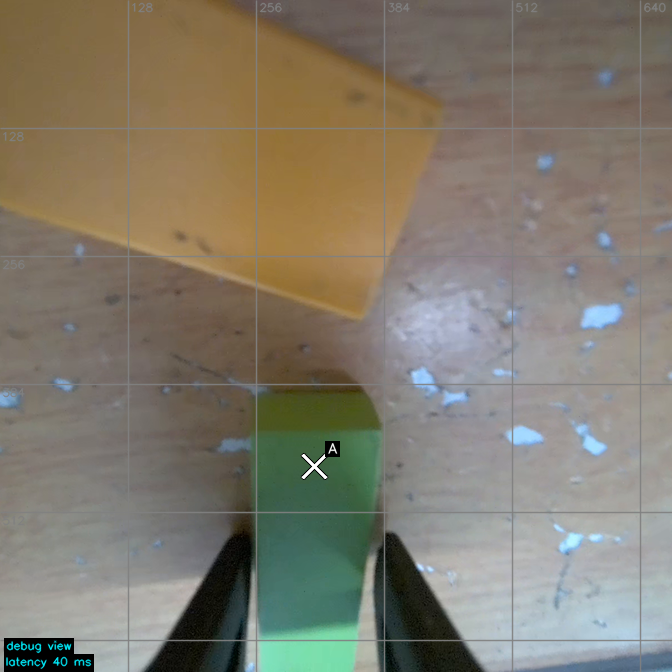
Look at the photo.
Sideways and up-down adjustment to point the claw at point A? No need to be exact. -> right by 2 millimeters, up by 36 millimeters
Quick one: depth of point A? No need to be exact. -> 72 millimeters
